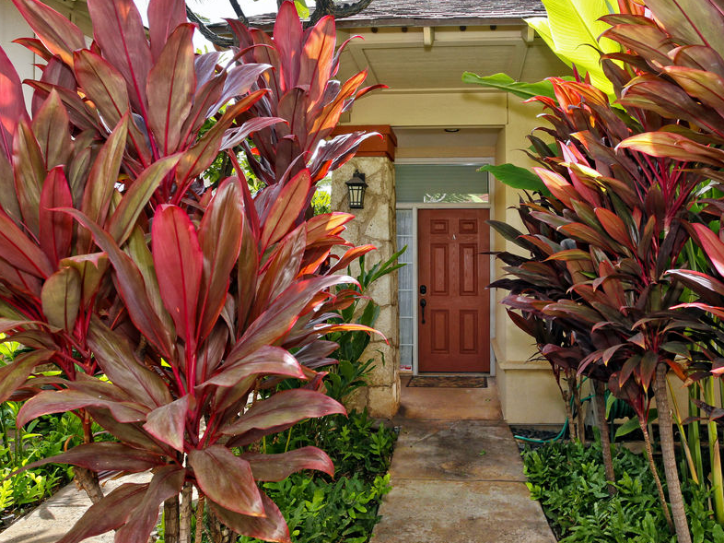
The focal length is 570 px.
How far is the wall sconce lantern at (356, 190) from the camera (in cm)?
480.9
